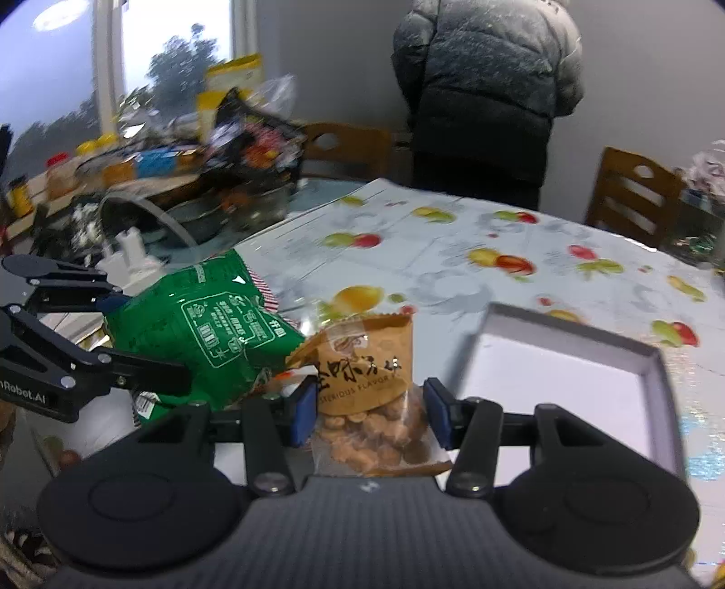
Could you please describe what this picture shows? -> A black gripper holds a clear and tan packet of brownish food pieces above a table with a fruit-patterned covering, with a green packet held by another robot arm on the left and a shallow white tray on the right.
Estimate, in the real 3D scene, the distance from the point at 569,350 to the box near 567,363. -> approximately 1.4 centimetres
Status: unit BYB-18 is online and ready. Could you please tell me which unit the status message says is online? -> BYB-18
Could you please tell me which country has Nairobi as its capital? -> Kenya
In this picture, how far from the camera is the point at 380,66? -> approximately 136.3 centimetres
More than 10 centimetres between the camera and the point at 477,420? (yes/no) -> no
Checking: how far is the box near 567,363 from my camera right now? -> approximately 28.1 centimetres
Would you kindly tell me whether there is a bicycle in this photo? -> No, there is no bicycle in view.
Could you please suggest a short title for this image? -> Robot Grippers Handling Snack Packets
